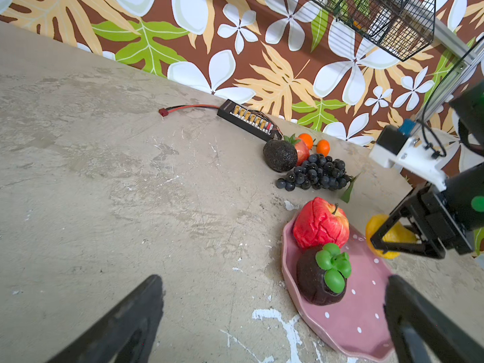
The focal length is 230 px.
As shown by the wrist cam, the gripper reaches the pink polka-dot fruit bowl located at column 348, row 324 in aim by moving down.
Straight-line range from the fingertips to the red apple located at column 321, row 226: 21.0 cm.
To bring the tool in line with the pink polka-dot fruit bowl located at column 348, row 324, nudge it right.
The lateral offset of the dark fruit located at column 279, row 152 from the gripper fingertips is 1.0 cm to the right.
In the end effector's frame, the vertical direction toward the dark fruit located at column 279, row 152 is down.
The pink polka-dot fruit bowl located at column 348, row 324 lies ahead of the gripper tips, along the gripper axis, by 10.1 cm.
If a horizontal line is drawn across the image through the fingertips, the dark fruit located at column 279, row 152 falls above it.
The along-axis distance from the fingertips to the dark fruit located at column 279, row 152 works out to 32.6 cm.
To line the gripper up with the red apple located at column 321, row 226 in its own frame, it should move 6.2 cm to the right and 11.6 cm down.
